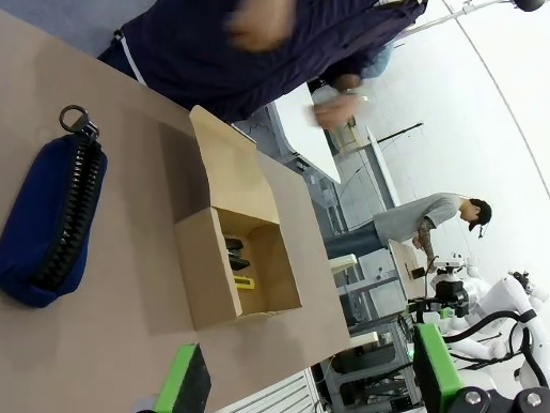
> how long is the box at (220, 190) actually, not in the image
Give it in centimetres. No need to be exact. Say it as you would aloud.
forty-one centimetres
